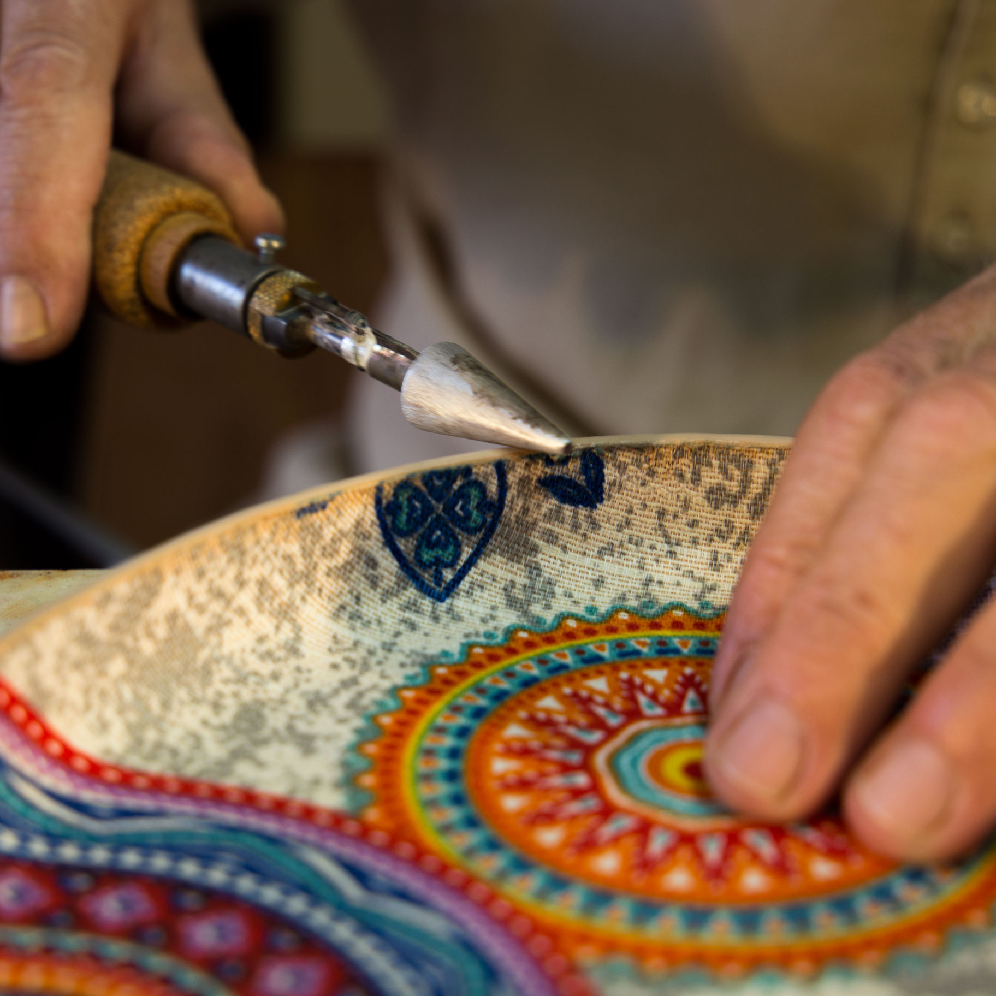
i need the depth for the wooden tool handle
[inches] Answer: 16.7
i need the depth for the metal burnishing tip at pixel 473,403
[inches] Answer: 13.8
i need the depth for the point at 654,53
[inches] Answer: 22.3
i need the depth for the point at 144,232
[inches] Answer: 16.7
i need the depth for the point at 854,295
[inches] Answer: 22.7
